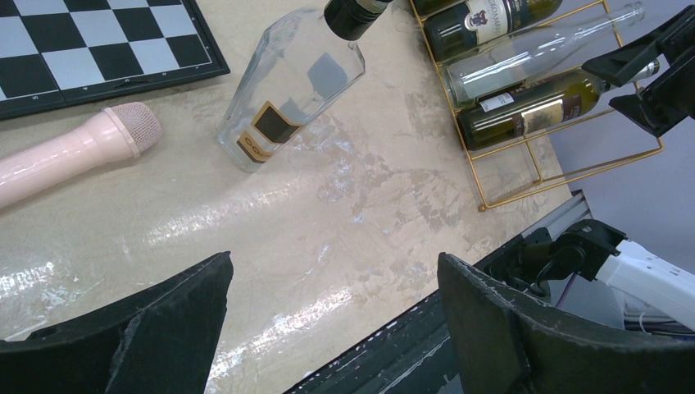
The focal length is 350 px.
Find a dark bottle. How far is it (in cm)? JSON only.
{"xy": [551, 102], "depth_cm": 52.7}
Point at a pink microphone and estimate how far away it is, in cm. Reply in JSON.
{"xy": [121, 130], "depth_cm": 30.6}
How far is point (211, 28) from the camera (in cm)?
42.1
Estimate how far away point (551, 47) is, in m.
0.54
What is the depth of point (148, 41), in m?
0.36
